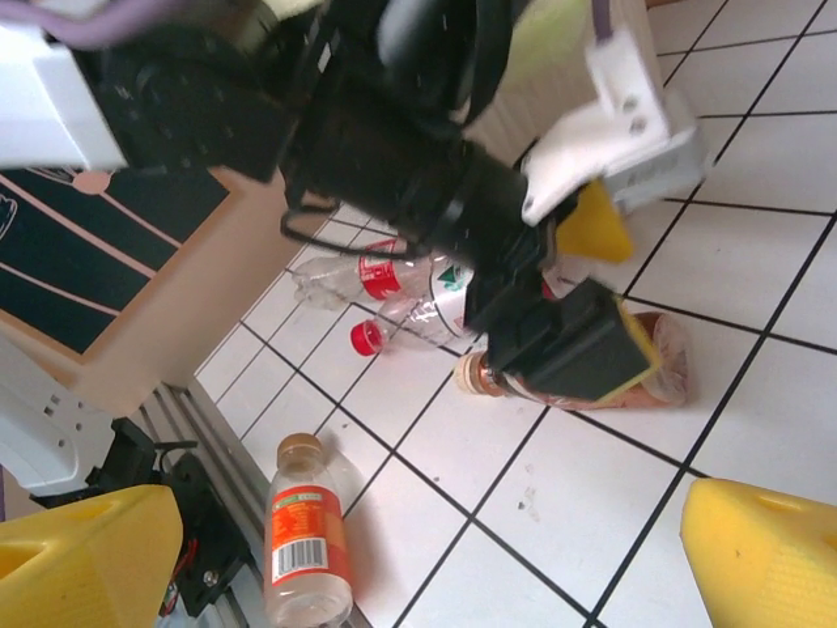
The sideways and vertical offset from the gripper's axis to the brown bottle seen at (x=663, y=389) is 139 mm right and 96 mm down.
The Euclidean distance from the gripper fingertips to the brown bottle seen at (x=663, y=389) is 247 mm.
